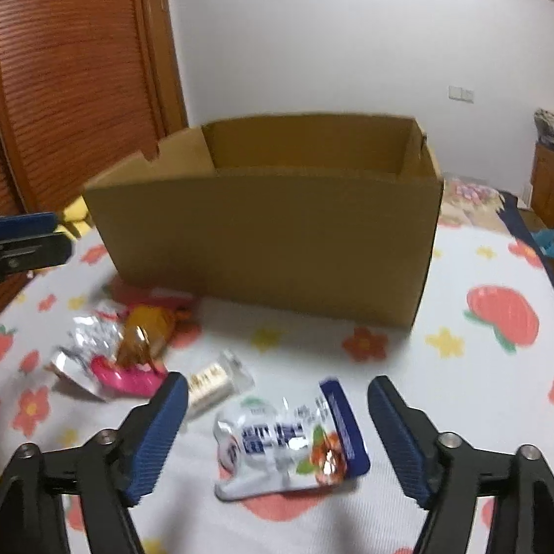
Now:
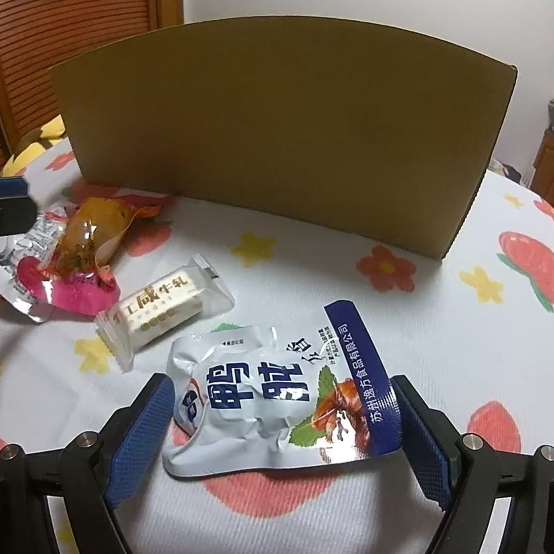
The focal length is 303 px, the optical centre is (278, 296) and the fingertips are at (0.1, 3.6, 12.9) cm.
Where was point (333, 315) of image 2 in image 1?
[324, 388]
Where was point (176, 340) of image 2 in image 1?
[218, 411]
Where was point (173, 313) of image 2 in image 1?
[213, 393]
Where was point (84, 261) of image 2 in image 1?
[142, 357]
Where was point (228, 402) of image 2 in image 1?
[256, 450]
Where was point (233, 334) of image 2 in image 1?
[257, 405]
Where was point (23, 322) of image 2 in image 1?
[92, 400]
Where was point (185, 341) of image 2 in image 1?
[225, 411]
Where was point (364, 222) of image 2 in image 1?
[345, 310]
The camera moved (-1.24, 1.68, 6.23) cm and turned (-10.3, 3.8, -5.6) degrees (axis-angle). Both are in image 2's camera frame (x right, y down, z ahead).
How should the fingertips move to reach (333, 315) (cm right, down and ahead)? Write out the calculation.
Match in image 1: (324, 388)
Lens distortion: small
With the camera's turn undone = (324, 388) rotated by (10.3, -3.8, 5.6) degrees = (296, 334)
Shift in x = 296 - 333 = -37 px
Pixels from centre = 296 - 278 = 18 px
Depth = (focal length * move right - pixels from centre * move ahead) / shift = (303 * (-1.24) - 18 * 6.23) / (-37) = (-375.72 - 112.14) / (-37) = -487.86 / (-37) = 13.2 cm
Right of the camera = (x - centre x) * depth / focal length = (333 - 278) * 13.2 / 303 = 2.4 cm
Down from the camera = (y - centre y) * depth / focal length = (315 - 296) * 13.2 / 303 = 0.8 cm
Offset = (right, down, depth) - fingertips = (2.4, 0.8, 13.2) - (0.1, 3.6, 12.9) = (2.3, -2.8, 0.3) cm
Between the fingers? no
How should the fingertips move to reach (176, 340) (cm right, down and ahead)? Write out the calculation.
Match in image 1: (218, 411)
Lens distortion: too large to triangulate
Depth: about 12.3 cm
Right of the camera: about -4.3 cm
Down from the camera: about 1.9 cm
Offset = (right, down, depth) - fingertips = (-4.3, 1.9, 12.3) - (0.1, 3.6, 12.9) = (-4.4, -1.7, -0.6) cm
Between the fingers? no
